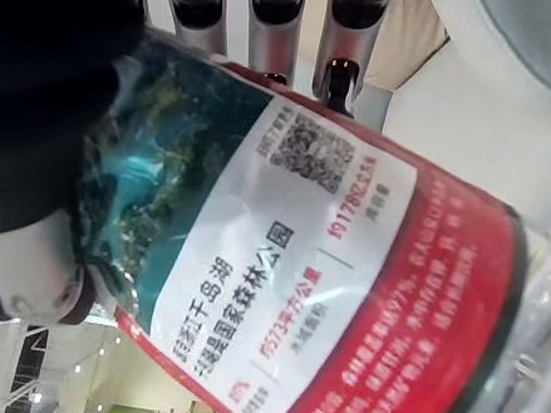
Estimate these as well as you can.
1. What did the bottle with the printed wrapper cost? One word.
Unknown
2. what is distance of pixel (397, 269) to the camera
6.8 centimeters
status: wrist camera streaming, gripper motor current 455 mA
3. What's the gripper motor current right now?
The gripper motor current is 455 mA.
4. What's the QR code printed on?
The QR code is on the white part of the bottle's label.
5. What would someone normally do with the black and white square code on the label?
Scan it with a phone
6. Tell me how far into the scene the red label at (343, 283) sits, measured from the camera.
6.5 centimeters
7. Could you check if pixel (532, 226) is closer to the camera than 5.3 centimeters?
no
